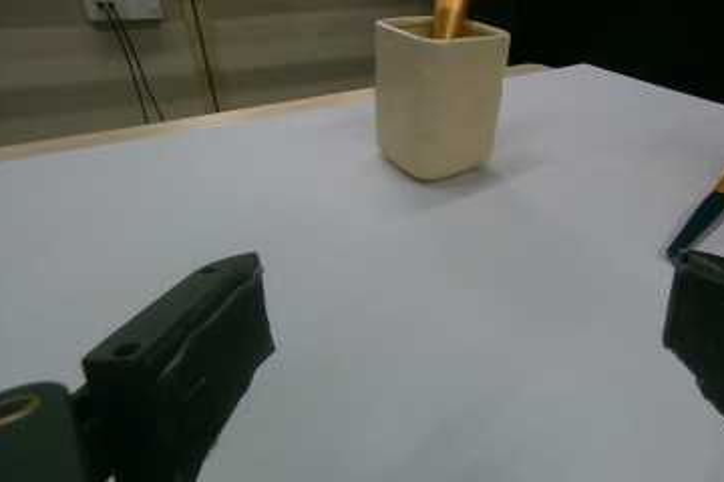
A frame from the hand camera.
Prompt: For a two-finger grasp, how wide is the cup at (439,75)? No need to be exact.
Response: 10 centimetres.

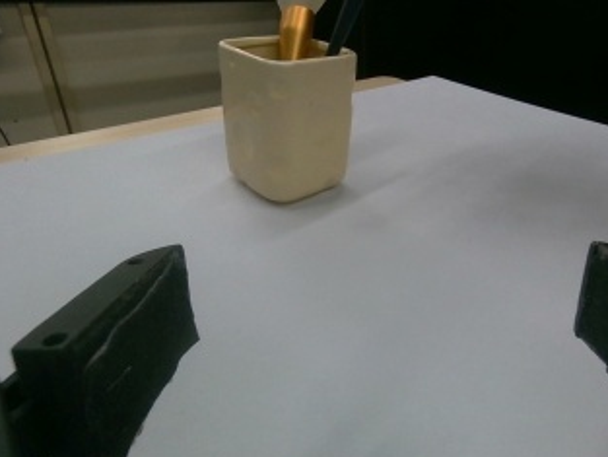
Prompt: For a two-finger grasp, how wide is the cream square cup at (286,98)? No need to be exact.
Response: 10 centimetres.

